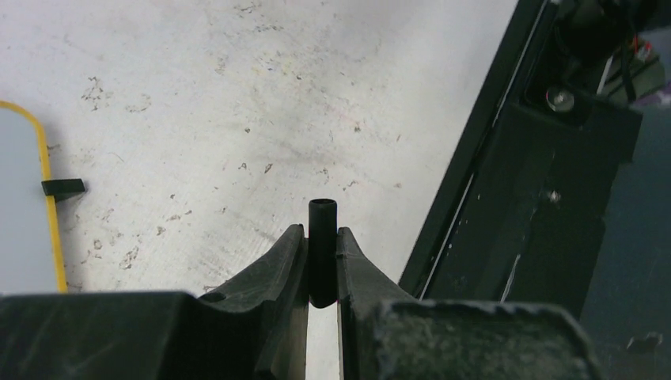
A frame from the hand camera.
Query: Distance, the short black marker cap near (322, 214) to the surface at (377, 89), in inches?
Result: 10.3 inches
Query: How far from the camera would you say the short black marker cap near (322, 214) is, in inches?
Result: 4.9 inches
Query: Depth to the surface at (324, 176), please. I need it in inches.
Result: 13.0 inches
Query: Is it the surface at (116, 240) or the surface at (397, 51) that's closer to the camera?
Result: the surface at (116, 240)
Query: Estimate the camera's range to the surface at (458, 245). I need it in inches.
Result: 12.6 inches
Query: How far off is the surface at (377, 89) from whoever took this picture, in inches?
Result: 14.0 inches
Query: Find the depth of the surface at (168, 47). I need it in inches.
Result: 14.0 inches
